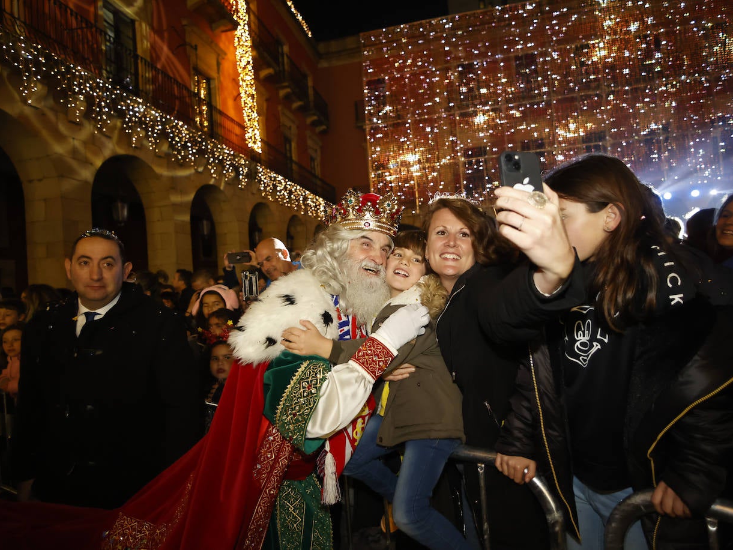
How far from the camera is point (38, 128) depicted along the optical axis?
7262mm

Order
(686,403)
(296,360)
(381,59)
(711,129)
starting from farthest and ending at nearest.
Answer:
(381,59)
(711,129)
(296,360)
(686,403)

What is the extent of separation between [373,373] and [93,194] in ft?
39.4

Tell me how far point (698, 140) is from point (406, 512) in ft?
27.9

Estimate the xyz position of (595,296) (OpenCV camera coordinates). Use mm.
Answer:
(849, 79, 1531)

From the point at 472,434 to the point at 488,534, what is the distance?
0.42 m

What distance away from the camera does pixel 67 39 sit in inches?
333

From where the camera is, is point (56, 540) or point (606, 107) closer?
point (56, 540)

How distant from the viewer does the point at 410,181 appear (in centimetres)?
872

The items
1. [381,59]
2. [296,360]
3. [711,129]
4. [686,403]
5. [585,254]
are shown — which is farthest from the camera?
[381,59]

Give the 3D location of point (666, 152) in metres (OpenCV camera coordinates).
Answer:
(5.52, -2.25, 7.56)

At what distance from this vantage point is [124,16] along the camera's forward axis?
1044 cm

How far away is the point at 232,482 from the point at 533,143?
828 cm

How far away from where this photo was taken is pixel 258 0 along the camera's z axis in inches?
697

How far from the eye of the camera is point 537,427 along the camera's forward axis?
177 centimetres

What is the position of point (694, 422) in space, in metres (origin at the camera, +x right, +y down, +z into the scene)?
(1.07, 0.48, 1.33)

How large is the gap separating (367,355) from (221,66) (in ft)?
49.9

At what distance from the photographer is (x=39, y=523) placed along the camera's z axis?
7.42 ft

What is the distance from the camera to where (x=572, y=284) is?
104 cm

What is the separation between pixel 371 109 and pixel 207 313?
585cm

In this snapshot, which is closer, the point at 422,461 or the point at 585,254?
the point at 585,254

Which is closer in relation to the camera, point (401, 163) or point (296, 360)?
point (296, 360)

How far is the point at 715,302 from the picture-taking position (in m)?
1.64
